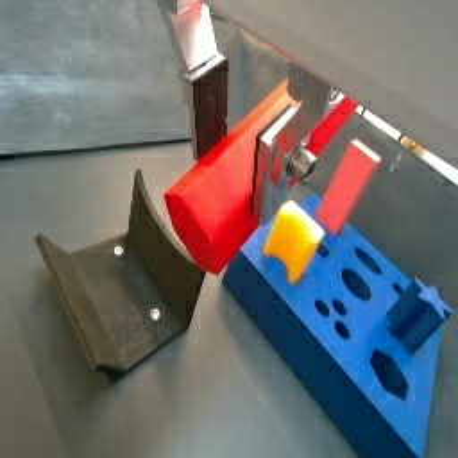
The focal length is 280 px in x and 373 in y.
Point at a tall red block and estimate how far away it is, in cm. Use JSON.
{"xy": [346, 181], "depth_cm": 39.8}
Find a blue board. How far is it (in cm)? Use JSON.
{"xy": [356, 331], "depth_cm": 30.9}
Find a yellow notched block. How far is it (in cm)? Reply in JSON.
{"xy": [290, 238], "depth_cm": 32.2}
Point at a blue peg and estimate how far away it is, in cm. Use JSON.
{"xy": [421, 310], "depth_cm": 30.4}
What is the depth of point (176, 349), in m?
0.279
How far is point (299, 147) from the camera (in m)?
0.109
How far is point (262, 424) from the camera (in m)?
0.263
